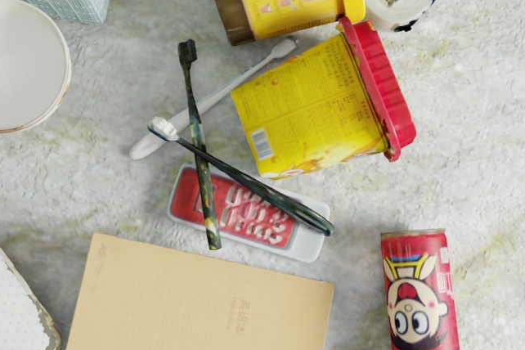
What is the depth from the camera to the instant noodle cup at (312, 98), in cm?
61.5
